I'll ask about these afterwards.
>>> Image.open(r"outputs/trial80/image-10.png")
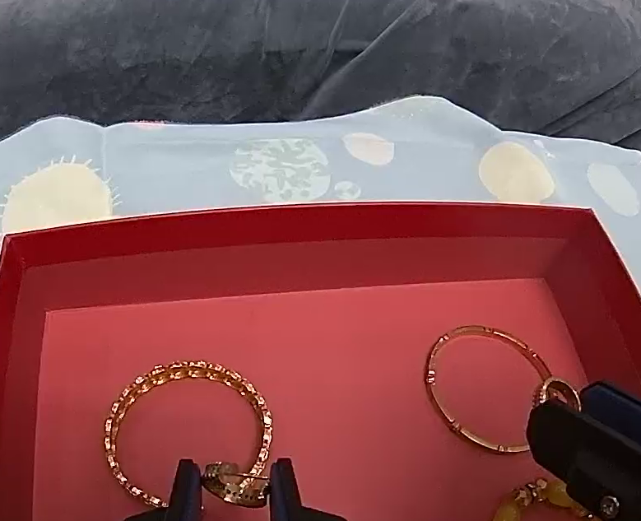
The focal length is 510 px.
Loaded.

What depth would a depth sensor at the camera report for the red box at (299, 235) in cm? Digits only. 18.7
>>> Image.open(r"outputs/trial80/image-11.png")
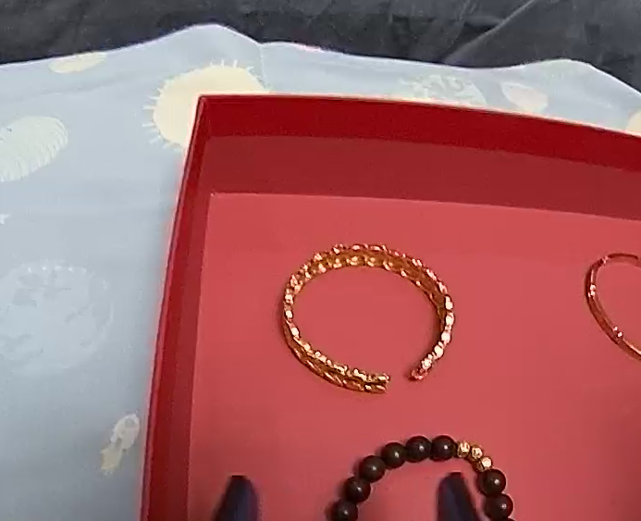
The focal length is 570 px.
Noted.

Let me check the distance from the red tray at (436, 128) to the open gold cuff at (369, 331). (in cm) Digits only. 8.1
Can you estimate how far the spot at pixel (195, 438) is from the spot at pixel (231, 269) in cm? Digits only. 6.5
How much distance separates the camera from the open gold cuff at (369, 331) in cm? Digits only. 19.2
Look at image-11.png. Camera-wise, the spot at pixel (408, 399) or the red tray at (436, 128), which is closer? spot at pixel (408, 399)
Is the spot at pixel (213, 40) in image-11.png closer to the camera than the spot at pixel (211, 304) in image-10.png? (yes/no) no
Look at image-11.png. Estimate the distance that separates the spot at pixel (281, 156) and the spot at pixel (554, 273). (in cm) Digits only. 11.8
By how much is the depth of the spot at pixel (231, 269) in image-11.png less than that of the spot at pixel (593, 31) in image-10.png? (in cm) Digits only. 52.6
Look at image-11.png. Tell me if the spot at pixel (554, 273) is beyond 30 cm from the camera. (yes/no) no
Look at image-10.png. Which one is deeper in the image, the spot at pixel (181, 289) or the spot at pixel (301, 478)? spot at pixel (181, 289)
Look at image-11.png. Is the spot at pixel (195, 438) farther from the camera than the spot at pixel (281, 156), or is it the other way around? spot at pixel (281, 156)
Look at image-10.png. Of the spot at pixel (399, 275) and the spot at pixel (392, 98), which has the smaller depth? spot at pixel (399, 275)
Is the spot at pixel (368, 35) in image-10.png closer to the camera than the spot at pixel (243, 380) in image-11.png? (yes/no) no
